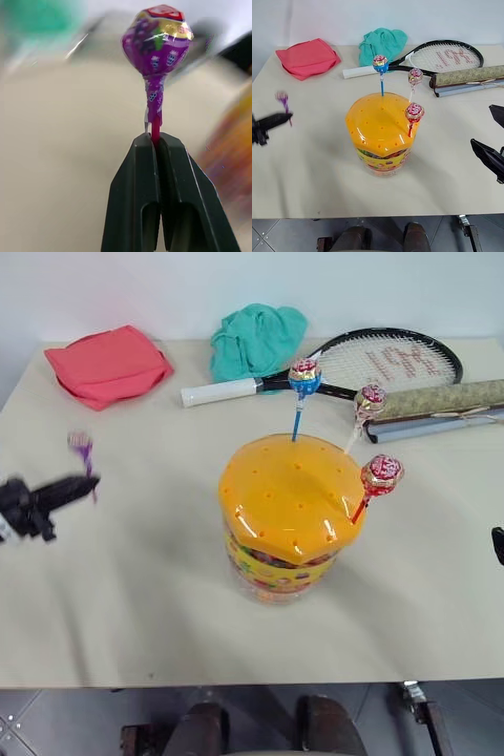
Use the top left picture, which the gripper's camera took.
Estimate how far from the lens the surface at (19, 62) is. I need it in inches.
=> Approx. 13.0 in.
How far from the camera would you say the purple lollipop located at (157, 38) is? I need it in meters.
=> Approx. 0.084 m.
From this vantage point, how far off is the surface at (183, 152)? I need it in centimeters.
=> Approx. 7.2 cm.
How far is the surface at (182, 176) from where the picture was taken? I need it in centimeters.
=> Approx. 6.3 cm.
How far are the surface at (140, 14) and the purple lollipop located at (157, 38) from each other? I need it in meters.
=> Approx. 0.018 m.
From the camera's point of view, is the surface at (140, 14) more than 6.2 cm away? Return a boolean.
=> True
